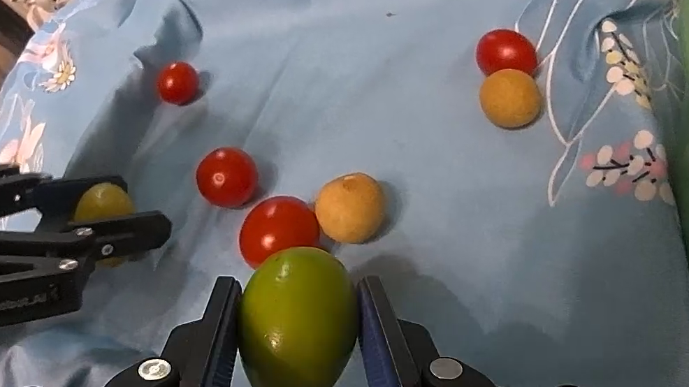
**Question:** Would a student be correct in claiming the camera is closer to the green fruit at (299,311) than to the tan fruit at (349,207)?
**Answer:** yes

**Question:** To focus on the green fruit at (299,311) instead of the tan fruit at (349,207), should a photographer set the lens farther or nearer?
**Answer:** nearer

